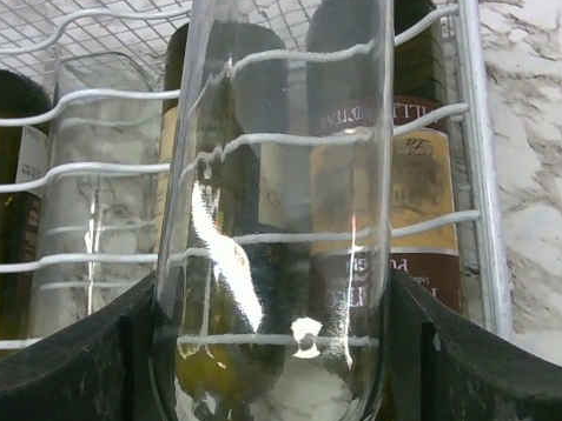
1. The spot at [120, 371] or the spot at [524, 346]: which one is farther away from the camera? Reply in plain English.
Between the spot at [120, 371] and the spot at [524, 346], the object deeper in the scene is the spot at [524, 346].
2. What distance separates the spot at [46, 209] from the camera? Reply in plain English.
Looking through the camera, the spot at [46, 209] is about 36.3 cm away.
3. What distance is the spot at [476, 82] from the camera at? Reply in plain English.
From the viewpoint of this photo, the spot at [476, 82] is 16.1 cm away.
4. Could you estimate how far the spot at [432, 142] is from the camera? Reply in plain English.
Along the camera's viewing axis, the spot at [432, 142] is 23.4 cm out.
